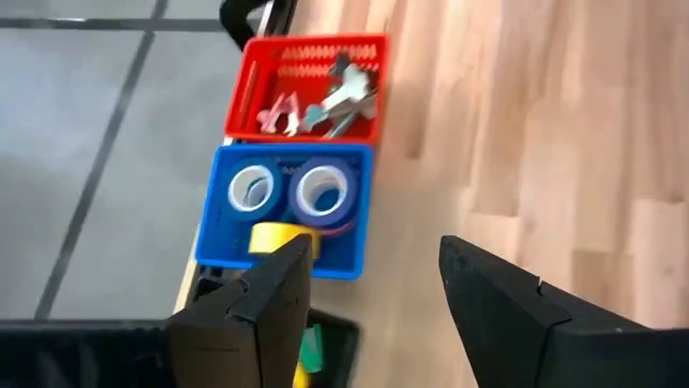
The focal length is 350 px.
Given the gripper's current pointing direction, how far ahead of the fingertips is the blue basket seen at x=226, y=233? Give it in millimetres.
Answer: Roughly 194 millimetres.
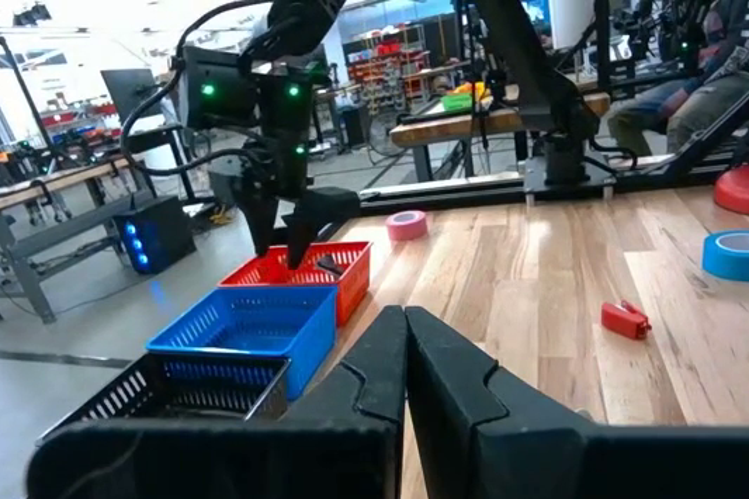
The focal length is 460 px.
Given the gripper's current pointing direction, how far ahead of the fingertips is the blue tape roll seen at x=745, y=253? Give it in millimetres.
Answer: Roughly 278 millimetres.
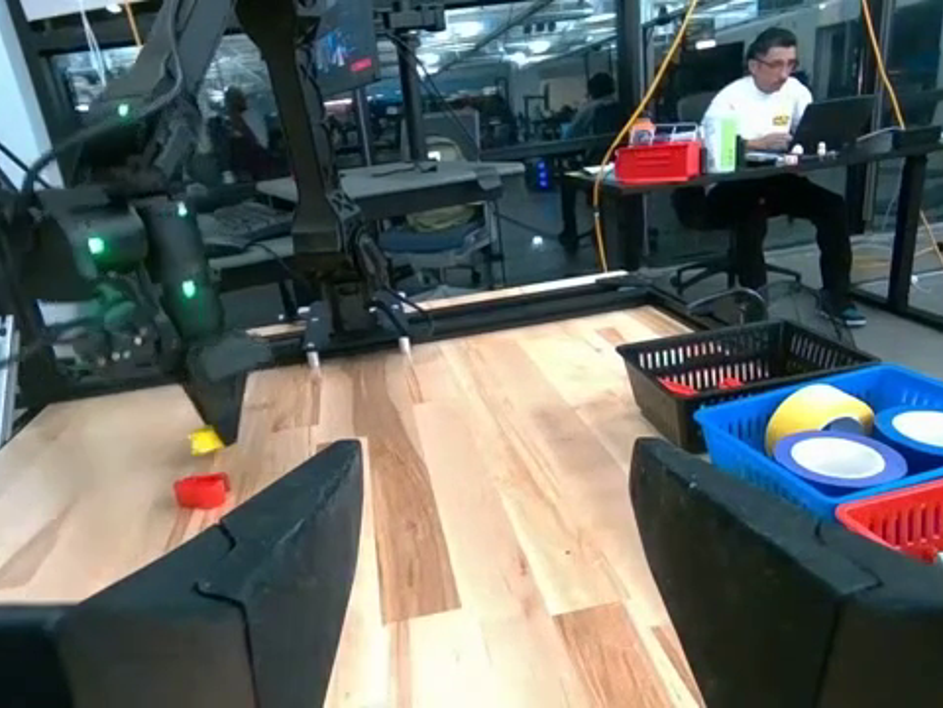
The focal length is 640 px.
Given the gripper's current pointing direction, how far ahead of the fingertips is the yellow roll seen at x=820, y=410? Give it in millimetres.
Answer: Roughly 248 millimetres.
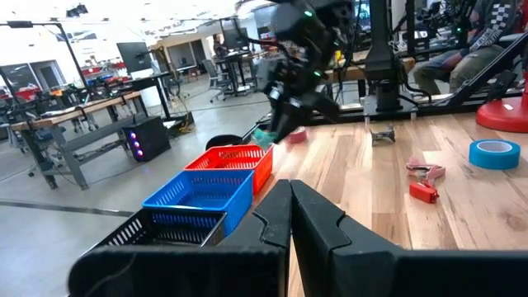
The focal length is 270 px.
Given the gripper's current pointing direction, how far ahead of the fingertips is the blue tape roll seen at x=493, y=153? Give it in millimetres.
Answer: Roughly 273 millimetres.
